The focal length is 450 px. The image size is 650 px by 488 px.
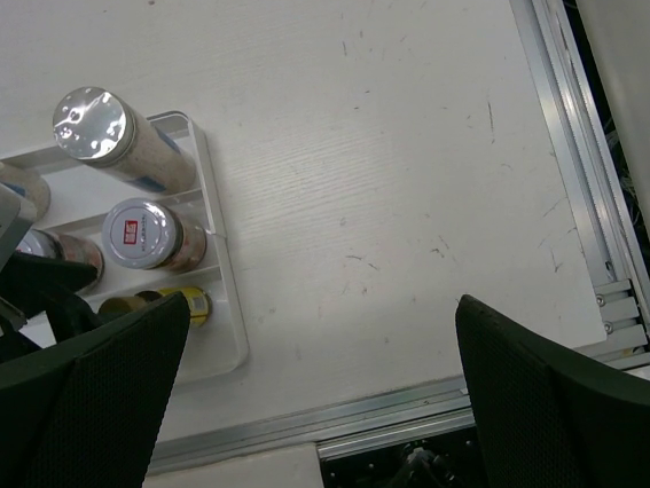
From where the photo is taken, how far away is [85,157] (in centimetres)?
34.0

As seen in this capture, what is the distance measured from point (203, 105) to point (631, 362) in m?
0.532

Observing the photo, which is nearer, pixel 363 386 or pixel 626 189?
pixel 363 386

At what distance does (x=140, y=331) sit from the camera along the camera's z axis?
116 mm

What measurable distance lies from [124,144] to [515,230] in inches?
14.63

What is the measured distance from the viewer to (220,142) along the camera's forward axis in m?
0.495

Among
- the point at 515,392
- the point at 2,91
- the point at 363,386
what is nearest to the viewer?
the point at 515,392

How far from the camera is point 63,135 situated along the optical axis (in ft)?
1.121

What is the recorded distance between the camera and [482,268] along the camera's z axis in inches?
17.96

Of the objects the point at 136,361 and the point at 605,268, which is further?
the point at 605,268

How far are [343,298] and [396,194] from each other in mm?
123

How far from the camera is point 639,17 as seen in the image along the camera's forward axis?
0.432 m

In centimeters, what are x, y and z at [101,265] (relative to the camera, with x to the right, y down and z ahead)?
(-23.7, 2.3, 48.0)

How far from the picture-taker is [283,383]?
46.2cm

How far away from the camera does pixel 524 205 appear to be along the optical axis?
1.507 ft

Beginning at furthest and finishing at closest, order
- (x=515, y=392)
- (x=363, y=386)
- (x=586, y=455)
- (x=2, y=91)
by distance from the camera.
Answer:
(x=2, y=91)
(x=363, y=386)
(x=515, y=392)
(x=586, y=455)

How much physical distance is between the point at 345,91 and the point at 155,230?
0.819 feet

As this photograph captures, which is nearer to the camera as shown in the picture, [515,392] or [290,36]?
[515,392]

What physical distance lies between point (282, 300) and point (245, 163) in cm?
15.3

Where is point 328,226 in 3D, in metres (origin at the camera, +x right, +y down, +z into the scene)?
(0.004, -0.019, 0.475)

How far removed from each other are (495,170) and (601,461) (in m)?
0.439

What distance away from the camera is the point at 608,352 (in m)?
0.453

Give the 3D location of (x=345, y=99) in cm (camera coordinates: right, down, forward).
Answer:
(2.3, -15.7, 48.8)
